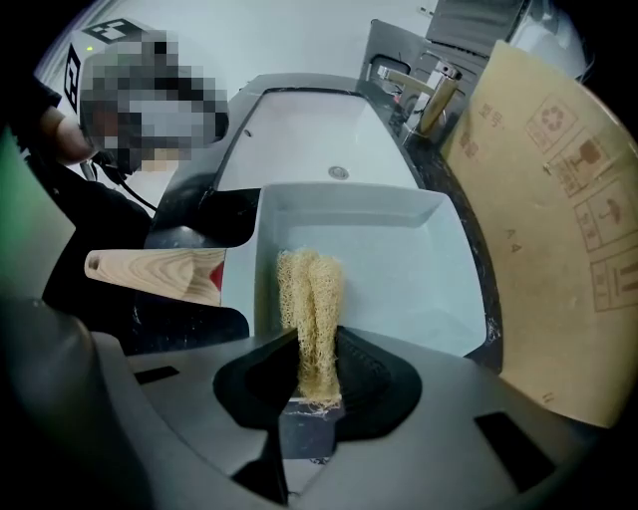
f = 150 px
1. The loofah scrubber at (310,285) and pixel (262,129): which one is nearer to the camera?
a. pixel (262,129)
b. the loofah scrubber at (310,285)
b
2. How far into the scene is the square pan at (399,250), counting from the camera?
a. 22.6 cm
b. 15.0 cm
b
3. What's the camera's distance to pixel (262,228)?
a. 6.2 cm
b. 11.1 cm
b
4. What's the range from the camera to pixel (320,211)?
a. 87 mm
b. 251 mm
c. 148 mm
c
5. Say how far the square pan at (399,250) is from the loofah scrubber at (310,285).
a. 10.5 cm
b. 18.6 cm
a
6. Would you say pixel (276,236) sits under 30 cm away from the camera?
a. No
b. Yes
b
